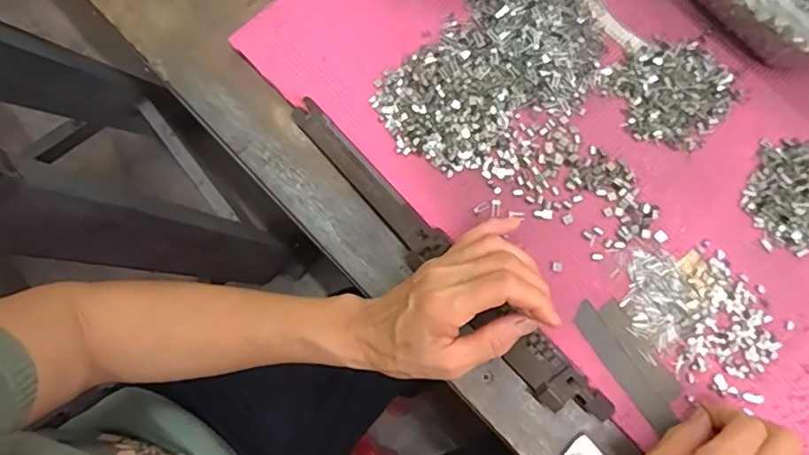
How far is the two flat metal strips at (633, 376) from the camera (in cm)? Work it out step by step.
Opposite edges: (583, 300), (677, 423)
True span ≈ 10.9 cm
Span in the image = √((677 - 583)² + (423 - 300)²) = 155 px
Focal length ≈ 550 px
Distance from the camera = focal length × true span / span in the image = 550 × 10.9 / 155 = 38.7 cm
